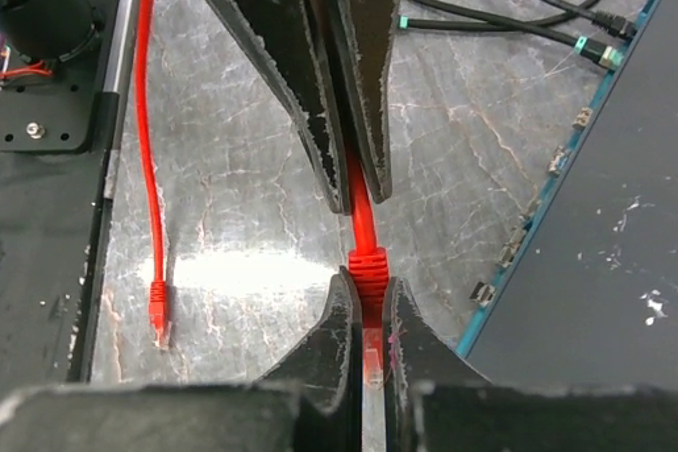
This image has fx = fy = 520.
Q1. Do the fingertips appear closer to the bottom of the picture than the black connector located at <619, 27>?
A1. Yes.

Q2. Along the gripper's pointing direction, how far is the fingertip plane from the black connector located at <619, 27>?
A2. I'd say 27.0 cm.

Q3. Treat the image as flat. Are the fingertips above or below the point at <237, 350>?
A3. In the image, the fingertips are above the point at <237, 350>.

